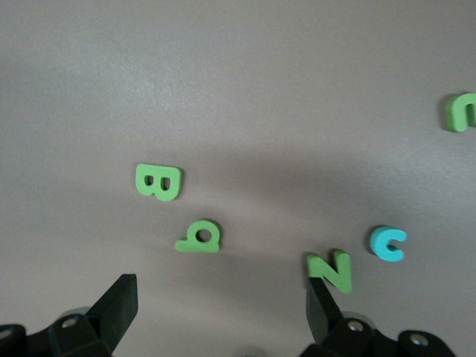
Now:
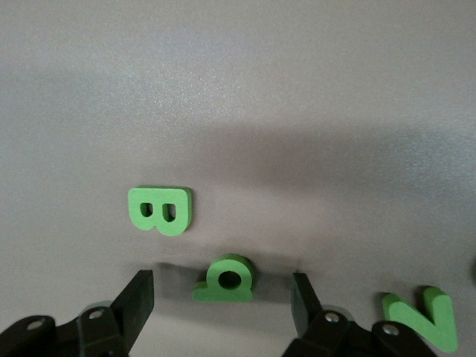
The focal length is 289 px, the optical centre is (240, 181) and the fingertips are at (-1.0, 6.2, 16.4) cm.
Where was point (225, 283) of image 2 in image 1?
[200, 238]
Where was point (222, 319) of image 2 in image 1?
[194, 265]
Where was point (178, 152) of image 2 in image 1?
[175, 142]
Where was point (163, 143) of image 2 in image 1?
[165, 135]
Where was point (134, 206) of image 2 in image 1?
[139, 177]
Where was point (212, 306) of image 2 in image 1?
[188, 254]
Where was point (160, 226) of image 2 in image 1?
[157, 193]
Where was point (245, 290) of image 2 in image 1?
[213, 243]
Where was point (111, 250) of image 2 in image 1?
[117, 209]
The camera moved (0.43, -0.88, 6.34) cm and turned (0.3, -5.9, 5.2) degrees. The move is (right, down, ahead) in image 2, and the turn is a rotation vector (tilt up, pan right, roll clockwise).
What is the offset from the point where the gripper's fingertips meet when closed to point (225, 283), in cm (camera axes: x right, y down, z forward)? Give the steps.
Same point in image 1: (200, 238)
Lens distortion: small
Without the rotation = (200, 238) rotated by (-0.3, 5.9, -5.2) degrees = (235, 241)
Parallax in y = 241 - 283 = -42 px
Pixels from centre = 241 - 181 = 60 px
Depth = (focal length * move down - pixels from centre * move ahead) / parallax = (289 * (-0.88) - 60 * 6.34) / (-42) = (-254.32 - 380.4) / (-42) = -634.72 / (-42) = 15.1 cm
Right of the camera = (x - centre x) * depth / focal length = (225 - 240) * 15.1 / 289 = -0.8 cm
Down from the camera = (y - centre y) * depth / focal length = (283 - 181) * 15.1 / 289 = 5.3 cm
Offset = (right, down, depth) - fingertips = (-0.8, 5.3, 15.1) - (-1.0, 6.2, 16.4) = (0.2, -0.9, -1.3) cm
Is that point where the fingertips would close? yes
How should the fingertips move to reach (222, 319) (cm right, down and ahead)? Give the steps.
Same point in image 1: (194, 265)
Lens distortion: small
Without the rotation = (194, 265) rotated by (-0.3, 5.9, -5.2) degrees = (232, 268)
Parallax in y = 268 - 319 = -51 px
Pixels from centre = 268 - 181 = 87 px
Depth = (focal length * move down - pixels from centre * move ahead) / parallax = (289 * (-0.88) - 87 * 6.34) / (-51) = (-254.32 - 551.58) / (-51) = -805.9 / (-51) = 15.8 cm
Right of the camera = (x - centre x) * depth / focal length = (222 - 240) * 15.8 / 289 = -1.0 cm
Down from the camera = (y - centre y) * depth / focal length = (319 - 181) * 15.8 / 289 = 7.5 cm
Offset = (right, down, depth) - fingertips = (-1.0, 7.5, 15.8) - (-1.0, 6.2, 16.4) = (0.0, 1.3, -0.6) cm
Is that point where the fingertips would close? maybe
